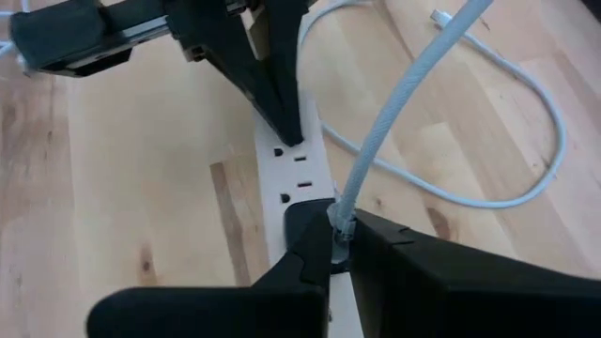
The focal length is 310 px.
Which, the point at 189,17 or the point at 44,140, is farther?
the point at 44,140

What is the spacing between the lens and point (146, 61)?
24.3 cm

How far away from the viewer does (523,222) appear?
0.21 meters

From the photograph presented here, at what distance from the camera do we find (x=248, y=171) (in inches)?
8.37

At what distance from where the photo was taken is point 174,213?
0.658 feet

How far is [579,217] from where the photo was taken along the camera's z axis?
0.681ft

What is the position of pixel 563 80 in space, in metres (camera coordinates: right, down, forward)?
(0.214, -0.074, 0.247)

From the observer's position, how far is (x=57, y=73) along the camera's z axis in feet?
0.43

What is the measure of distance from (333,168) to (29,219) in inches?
7.95

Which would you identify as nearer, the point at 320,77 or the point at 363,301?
the point at 363,301

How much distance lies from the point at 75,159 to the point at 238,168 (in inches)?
4.48

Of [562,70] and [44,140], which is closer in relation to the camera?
[44,140]

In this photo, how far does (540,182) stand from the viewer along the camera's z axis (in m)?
0.21

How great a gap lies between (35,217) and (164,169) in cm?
8.5

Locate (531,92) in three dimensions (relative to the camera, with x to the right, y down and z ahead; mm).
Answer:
(184, -63, 242)

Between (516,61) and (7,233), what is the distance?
0.39 metres

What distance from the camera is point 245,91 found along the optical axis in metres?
0.18

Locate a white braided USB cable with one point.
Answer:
[404, 103]
